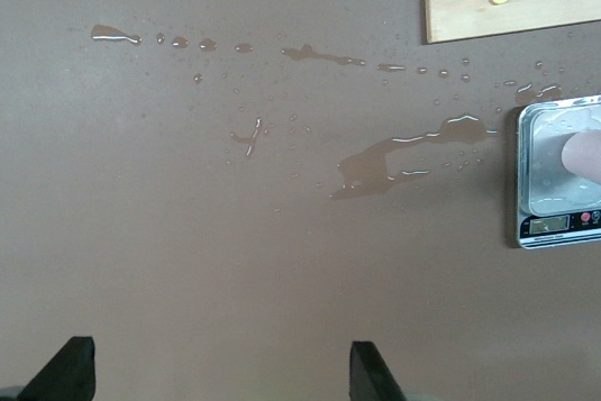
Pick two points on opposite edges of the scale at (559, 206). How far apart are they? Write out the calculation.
Physical size ≈ 20.1 cm
Opposite edges: (561, 100), (561, 244)
Apparent size = 244 − 100 = 144 px
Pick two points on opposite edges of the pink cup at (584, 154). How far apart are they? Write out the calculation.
Physical size ≈ 5.8 cm
Opposite edges: (584, 131), (584, 178)
Apparent size = 178 − 131 = 47 px
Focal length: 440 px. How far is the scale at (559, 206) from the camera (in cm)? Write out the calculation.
Distance = focal length × physical size ÷ apparent size = 440 × 20.1 ÷ 144 = 61.4 cm
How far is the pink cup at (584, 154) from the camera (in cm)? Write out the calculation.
Distance = focal length × physical size ÷ apparent size = 440 × 5.8 ÷ 47 = 54.3 cm
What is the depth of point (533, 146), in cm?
56.3
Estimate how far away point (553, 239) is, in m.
0.608
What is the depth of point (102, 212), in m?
0.616
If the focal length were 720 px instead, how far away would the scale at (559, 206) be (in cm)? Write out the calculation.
Distance = focal length × physical size ÷ apparent size = 720 × 20.1 ÷ 144 = 100.5 cm
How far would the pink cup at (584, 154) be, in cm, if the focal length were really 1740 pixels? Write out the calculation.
Distance = focal length × physical size ÷ apparent size = 1740 × 5.8 ÷ 47 = 214.7 cm
